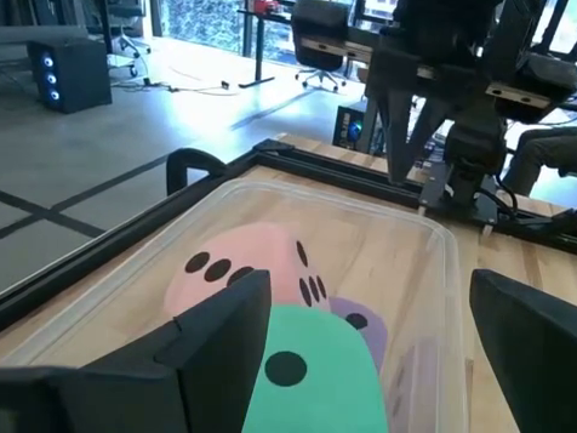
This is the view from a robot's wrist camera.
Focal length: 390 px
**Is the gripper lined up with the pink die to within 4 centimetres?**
no

